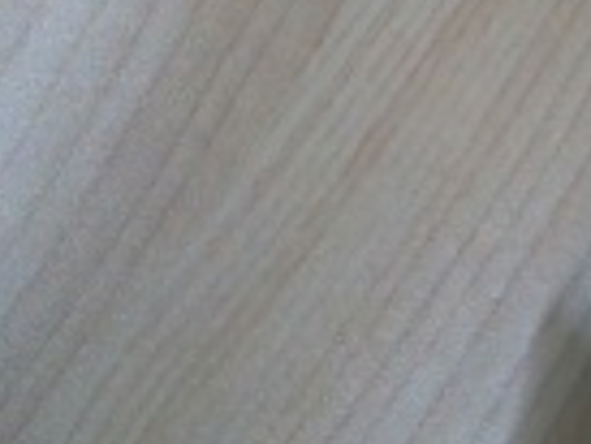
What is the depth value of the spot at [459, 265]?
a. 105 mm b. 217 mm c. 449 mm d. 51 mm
a. 105 mm
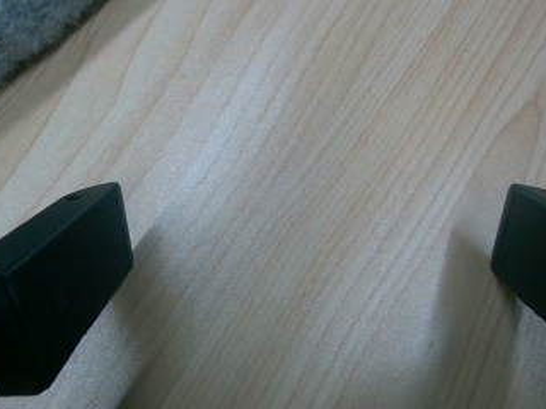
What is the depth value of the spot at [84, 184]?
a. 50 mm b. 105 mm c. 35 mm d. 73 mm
b. 105 mm
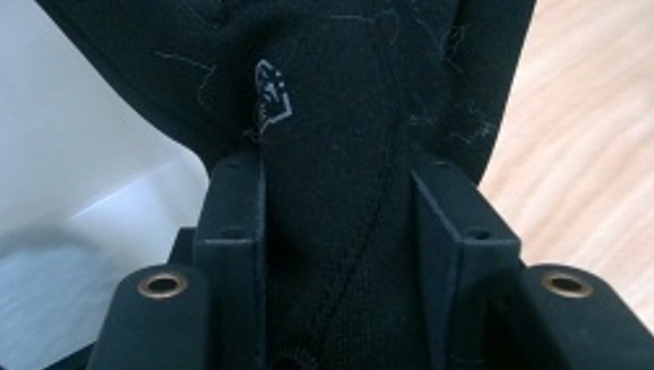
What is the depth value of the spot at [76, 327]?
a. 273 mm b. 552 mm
a. 273 mm
